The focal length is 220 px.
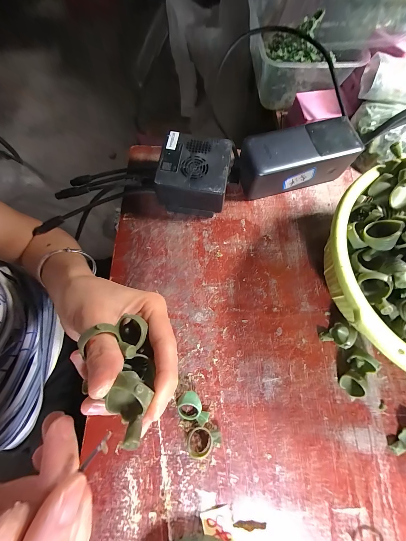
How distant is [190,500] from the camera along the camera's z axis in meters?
0.192

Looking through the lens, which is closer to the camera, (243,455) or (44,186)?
(243,455)

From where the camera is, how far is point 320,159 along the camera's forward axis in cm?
24.0

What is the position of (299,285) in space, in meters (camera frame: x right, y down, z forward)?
(0.111, 0.017, 0.248)

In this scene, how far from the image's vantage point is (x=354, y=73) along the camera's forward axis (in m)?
0.299

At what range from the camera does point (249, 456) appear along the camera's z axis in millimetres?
201

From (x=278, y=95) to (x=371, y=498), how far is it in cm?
51.0

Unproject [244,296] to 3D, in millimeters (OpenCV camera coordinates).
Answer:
(46, 29, 243)

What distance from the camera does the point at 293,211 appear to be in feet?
0.902

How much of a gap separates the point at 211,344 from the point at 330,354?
12.6cm

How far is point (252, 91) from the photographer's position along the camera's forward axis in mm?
646

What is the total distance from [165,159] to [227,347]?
0.697 feet

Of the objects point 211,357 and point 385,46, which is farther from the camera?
point 385,46

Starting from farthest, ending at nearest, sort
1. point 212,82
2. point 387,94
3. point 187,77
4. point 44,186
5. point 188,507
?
point 44,186, point 187,77, point 212,82, point 387,94, point 188,507

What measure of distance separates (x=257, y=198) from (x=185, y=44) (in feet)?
2.795

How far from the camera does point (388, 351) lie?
0.505ft

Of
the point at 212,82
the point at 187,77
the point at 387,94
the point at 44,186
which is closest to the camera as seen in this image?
the point at 387,94

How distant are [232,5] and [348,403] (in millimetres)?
954

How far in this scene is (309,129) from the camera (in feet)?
0.805

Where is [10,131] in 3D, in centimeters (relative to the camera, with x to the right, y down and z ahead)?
(-119.0, -86.1, 133.7)

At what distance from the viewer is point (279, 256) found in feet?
0.845

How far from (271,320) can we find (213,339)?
67mm

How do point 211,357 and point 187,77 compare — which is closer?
point 211,357
